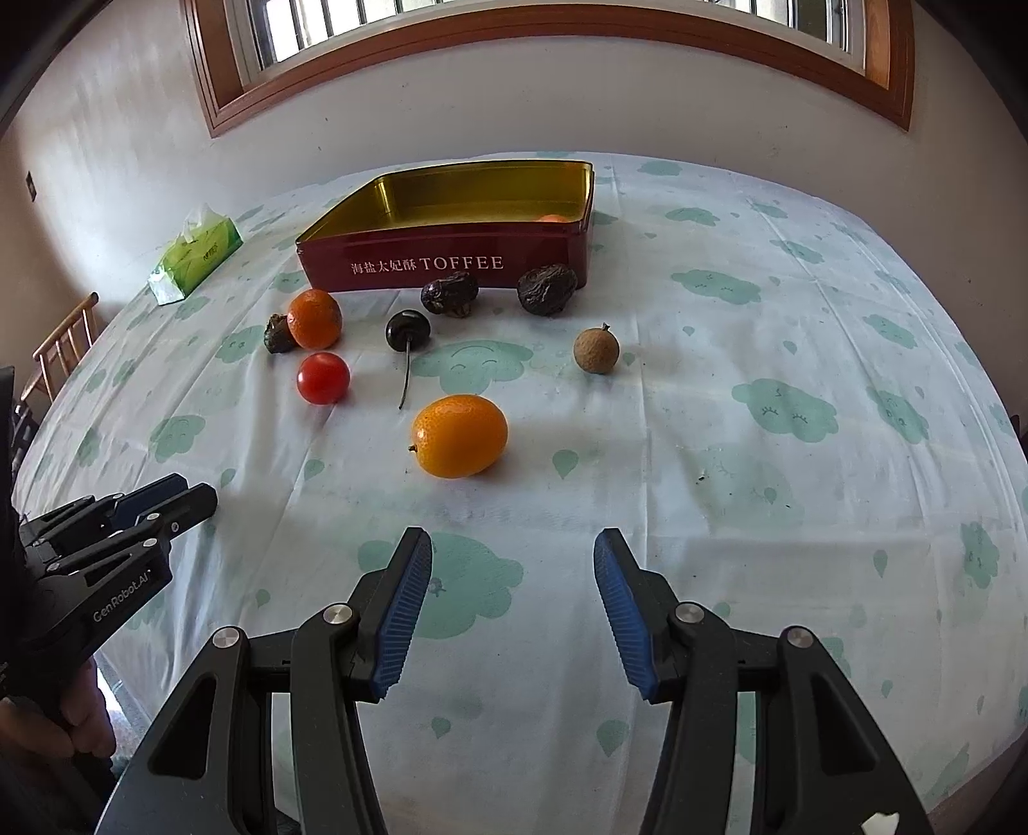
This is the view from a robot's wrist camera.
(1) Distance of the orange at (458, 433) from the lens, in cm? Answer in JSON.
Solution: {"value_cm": 15.8}
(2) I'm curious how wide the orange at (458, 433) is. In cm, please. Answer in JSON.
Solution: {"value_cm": 4.0}
